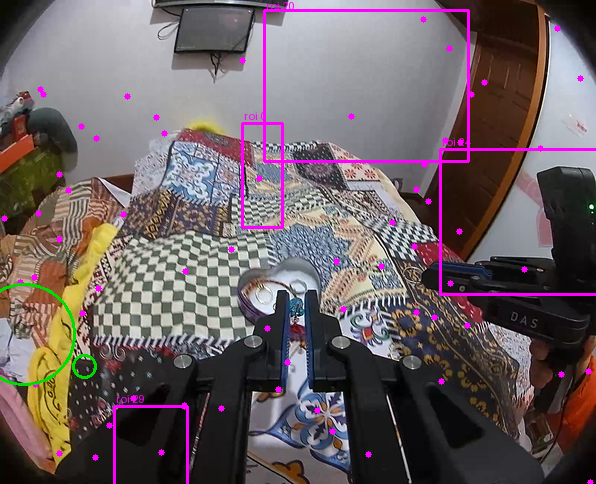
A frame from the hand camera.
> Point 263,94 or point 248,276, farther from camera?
point 263,94
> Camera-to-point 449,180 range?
approx. 68.7 inches
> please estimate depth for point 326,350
approx. 2.9 inches
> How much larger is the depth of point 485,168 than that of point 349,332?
approx. 44.4 inches
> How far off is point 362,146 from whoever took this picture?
approx. 63.0 inches
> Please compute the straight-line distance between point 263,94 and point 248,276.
approx. 50.0 inches
